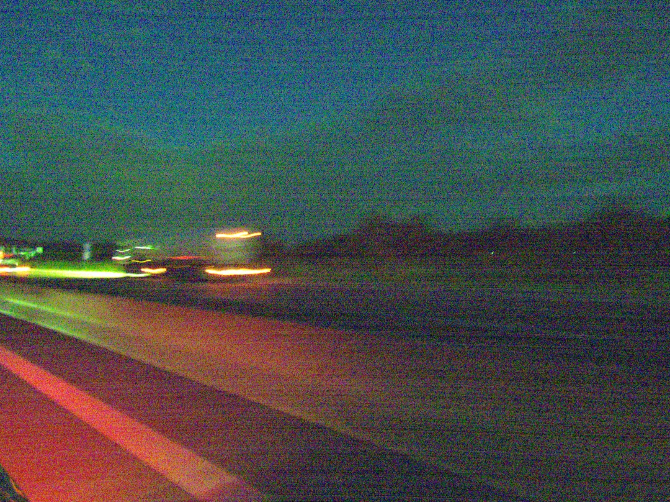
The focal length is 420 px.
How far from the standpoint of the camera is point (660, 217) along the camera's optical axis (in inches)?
1058

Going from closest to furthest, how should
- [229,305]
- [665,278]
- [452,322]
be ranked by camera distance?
[452,322], [229,305], [665,278]

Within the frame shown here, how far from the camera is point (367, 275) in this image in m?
29.2

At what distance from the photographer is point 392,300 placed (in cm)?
1502

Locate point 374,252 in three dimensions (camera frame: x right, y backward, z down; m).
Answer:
(3.14, -33.63, 0.10)

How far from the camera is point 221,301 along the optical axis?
1518 centimetres

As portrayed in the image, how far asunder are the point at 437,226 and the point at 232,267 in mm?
19806

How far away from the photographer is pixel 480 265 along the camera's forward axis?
26.1 metres

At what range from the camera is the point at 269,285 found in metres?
23.6

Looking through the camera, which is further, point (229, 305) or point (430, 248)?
point (430, 248)

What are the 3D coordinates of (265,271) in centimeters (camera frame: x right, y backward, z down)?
(-405, -2387, 113)

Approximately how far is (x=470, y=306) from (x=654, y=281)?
469 inches

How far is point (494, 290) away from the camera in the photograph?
1910 cm

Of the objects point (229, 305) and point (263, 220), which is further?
point (263, 220)

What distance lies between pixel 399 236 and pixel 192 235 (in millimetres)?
18162

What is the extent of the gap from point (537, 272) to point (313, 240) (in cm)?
2353

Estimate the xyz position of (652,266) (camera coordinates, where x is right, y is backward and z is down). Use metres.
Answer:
(15.37, -21.17, 0.73)

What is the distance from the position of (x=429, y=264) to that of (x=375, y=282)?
4944 mm

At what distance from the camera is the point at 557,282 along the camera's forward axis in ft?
72.7

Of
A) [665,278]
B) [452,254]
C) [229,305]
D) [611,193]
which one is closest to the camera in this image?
[229,305]

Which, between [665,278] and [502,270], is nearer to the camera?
[665,278]

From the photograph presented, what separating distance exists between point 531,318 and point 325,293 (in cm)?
902

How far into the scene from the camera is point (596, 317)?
10948mm
